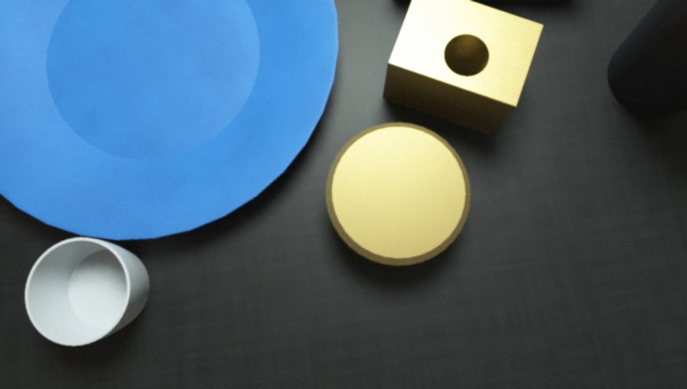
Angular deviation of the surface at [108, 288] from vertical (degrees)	90°
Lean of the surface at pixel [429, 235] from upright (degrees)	90°
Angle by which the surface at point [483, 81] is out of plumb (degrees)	90°
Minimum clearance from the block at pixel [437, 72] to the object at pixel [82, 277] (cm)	18.7 cm
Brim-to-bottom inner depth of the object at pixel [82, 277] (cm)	3.3 cm
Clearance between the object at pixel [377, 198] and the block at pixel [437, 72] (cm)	2.0 cm
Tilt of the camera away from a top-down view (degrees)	9°
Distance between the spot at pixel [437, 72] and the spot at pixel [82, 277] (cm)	25.3 cm
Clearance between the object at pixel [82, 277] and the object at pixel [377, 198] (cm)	11.9 cm
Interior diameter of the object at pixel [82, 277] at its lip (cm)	5.7 cm
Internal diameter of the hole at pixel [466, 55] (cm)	2.6 cm
